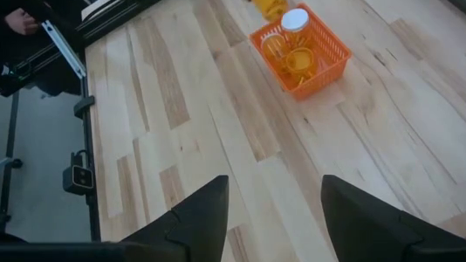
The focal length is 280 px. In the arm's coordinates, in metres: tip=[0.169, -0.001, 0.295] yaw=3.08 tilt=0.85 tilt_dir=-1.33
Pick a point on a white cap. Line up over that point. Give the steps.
White cap: at (295, 21)
Where the gripper would land: (331, 245)
Offset right in the picture ≈ -0.015 m
Offset up in the picture ≈ 0.339 m
Picture right, in the arm's axes = (cos(yaw), sin(yaw)) = (cos(3.08), sin(3.08)) = (-0.998, 0.062)
Picture up, in the arm's axes = (-sin(yaw), cos(yaw)) = (-0.062, -0.998)
Move = offset right × picture right + offset up × picture up = -0.015 × (-0.998, 0.062) + 0.339 × (-0.062, -0.998) = (-0.006, -0.339) m
New position = tip + move = (0.169, -0.001) + (-0.006, -0.339) = (0.163, -0.340) m
Length of the move = √((-0.006)² + (-0.339)²) = 0.339 m
Lined up before moving (within 0.02 m)? 0.339 ≥ 0.02, so no
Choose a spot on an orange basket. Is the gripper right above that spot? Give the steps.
Orange basket: at (332, 52)
Where the gripper would land: (331, 245)
Offset right in the picture ≈ 0.036 m
Offset up in the picture ≈ 0.299 m
Picture right, in the arm's axes = (cos(yaw), sin(yaw)) = (cos(3.08), sin(3.08)) = (-0.998, 0.062)
Picture up, in the arm's axes = (-sin(yaw), cos(yaw)) = (-0.062, -0.998)
Move = offset right × picture right + offset up × picture up = 0.036 × (-0.998, 0.062) + 0.299 × (-0.062, -0.998) = (-0.054, -0.296) m
New position = tip + move = (0.169, -0.001) + (-0.054, -0.296) = (0.115, -0.297) m
Length of the move = √((-0.054)² + (-0.296)²) = 0.301 m
Lined up (within 0.02 m)? 0.301 ≥ 0.02, so no
